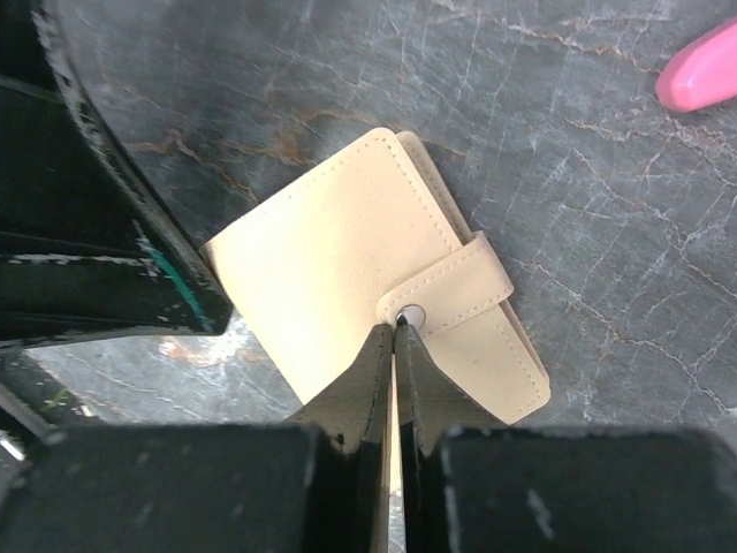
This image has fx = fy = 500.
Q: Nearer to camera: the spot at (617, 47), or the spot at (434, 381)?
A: the spot at (434, 381)
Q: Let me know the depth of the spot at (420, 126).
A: ~180 millimetres
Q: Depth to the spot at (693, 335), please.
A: ~166 millimetres
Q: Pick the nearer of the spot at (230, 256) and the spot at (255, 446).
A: the spot at (255, 446)
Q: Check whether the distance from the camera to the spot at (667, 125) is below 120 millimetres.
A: no
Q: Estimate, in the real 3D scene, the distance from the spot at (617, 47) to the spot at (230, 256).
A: ~148 millimetres
